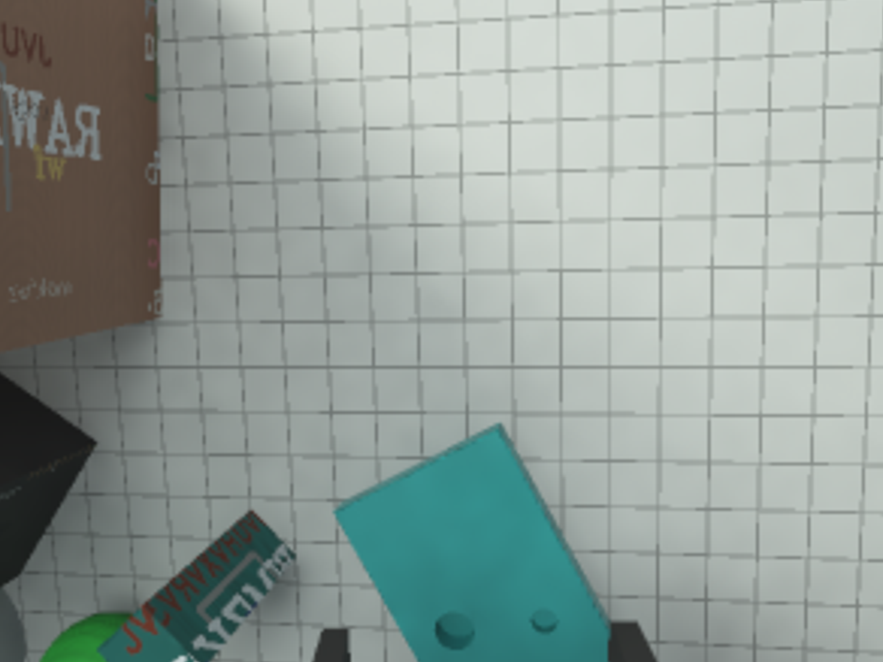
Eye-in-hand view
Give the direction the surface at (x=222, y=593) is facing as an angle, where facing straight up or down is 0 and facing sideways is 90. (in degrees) Approximately 90 degrees
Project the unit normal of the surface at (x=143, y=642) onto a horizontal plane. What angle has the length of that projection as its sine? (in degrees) Approximately 1 degree
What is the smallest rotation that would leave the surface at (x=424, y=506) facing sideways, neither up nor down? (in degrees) Approximately 90 degrees
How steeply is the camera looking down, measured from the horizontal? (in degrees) Approximately 78 degrees
